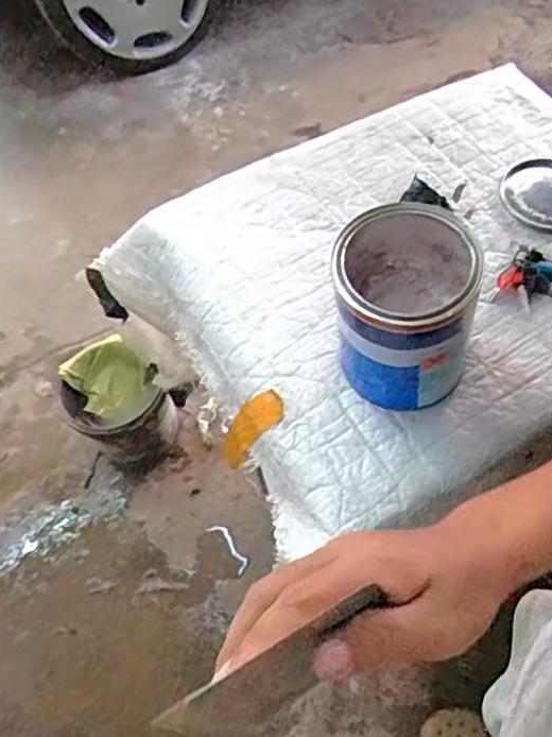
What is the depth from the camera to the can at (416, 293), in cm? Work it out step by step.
Edges: (406, 201), (406, 411)
True size across the view ≈ 25.1 cm
Size in pixels = 411 - 201 = 210 px
Focal length ≈ 660 px
Depth = focal length · true size / size in pixels = 660 · 25.1 / 210 = 78.9 cm
